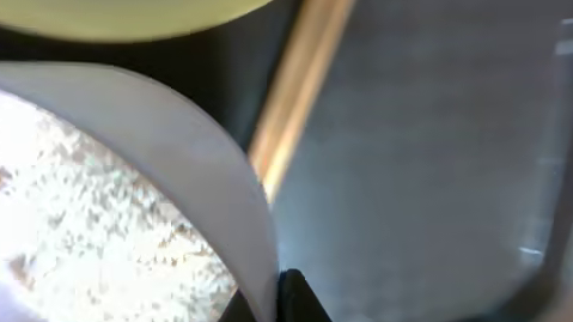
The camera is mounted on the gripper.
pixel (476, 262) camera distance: 20.5 centimeters
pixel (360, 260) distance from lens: 18.4 centimeters
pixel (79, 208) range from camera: 13.0 centimeters
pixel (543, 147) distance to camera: 18.9 centimeters
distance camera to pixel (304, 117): 14.9 centimeters
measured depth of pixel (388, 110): 16.0 centimeters
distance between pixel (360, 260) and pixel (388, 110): 7.2 centimeters
